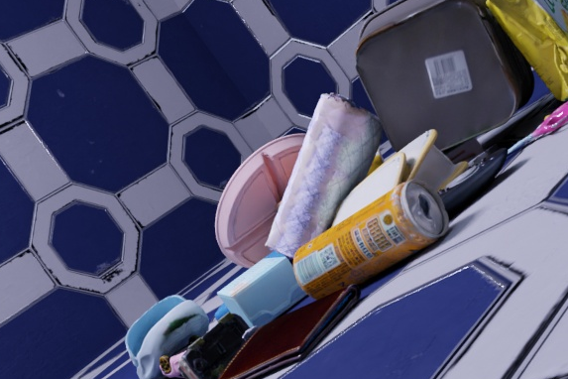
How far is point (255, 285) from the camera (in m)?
1.21
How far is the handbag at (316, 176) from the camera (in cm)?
106.7
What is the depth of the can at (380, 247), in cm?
80.8
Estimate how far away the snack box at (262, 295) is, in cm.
105.7
